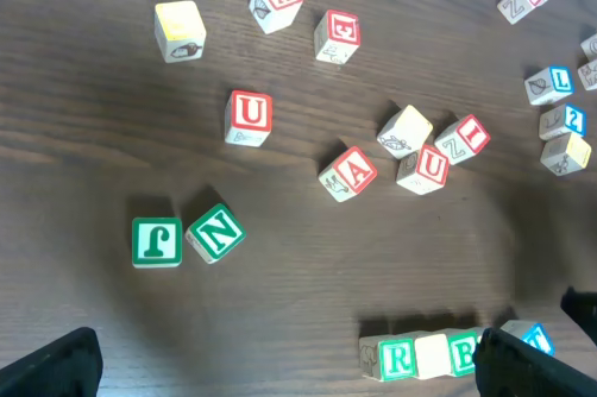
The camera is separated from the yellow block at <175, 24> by 0.281 m.
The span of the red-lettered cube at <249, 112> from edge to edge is 0.034 m.
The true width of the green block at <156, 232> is 0.030 m.
